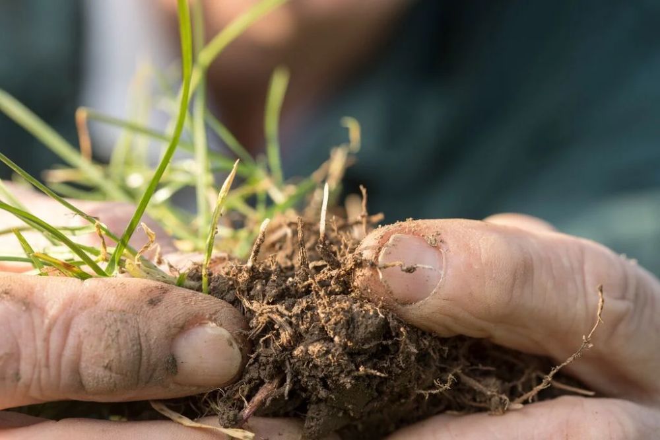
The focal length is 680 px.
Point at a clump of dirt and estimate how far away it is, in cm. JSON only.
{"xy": [347, 344], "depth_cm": 13.8}
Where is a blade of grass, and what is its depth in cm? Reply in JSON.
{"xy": [164, 137], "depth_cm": 19.0}
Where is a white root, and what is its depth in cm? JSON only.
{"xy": [324, 212], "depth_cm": 14.5}
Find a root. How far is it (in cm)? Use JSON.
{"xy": [569, 359], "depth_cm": 14.9}
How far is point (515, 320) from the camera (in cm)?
15.9
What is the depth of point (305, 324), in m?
0.142
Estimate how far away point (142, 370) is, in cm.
13.7
